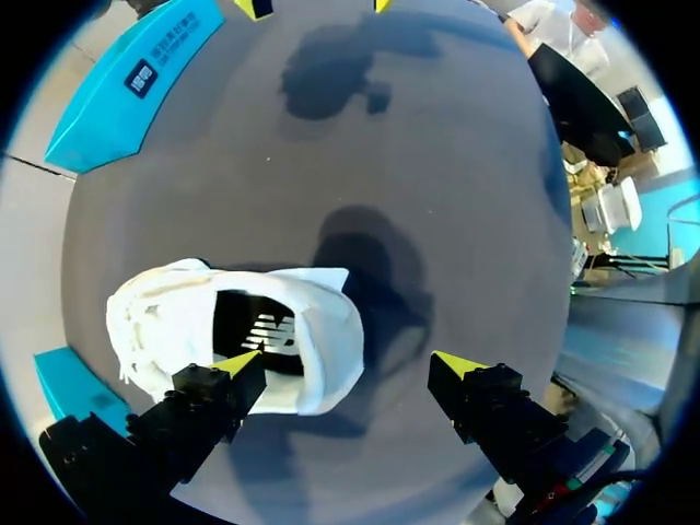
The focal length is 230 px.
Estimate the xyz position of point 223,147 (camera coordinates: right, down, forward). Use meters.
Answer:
(-0.139, -0.134, 0.205)

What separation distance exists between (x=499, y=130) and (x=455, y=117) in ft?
0.22

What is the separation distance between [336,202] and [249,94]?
19.0 centimetres

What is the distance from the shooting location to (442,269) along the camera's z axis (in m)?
0.20

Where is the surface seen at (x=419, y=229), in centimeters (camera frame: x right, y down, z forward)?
(6.6, -3.5, 20.5)

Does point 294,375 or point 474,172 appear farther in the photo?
point 474,172

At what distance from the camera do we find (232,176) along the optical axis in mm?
204

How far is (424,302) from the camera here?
8.00 inches

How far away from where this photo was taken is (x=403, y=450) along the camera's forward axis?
0.20 metres

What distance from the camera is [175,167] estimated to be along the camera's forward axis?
0.20 m

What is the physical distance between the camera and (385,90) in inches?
8.20

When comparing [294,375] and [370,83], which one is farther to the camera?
[370,83]

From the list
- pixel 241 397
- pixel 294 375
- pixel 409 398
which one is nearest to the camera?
pixel 241 397

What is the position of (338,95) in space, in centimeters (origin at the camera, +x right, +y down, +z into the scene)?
(-1.1, -19.3, 20.7)

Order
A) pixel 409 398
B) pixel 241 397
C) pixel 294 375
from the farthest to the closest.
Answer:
pixel 409 398 > pixel 294 375 > pixel 241 397

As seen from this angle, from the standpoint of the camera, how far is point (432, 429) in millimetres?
200

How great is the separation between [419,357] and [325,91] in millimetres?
302

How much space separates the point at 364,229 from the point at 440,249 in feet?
0.24

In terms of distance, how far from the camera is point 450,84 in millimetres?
210

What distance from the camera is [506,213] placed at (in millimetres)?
206

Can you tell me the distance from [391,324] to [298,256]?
0.339 ft

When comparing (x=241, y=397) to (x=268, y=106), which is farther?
(x=268, y=106)

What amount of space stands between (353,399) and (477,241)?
0.20 meters
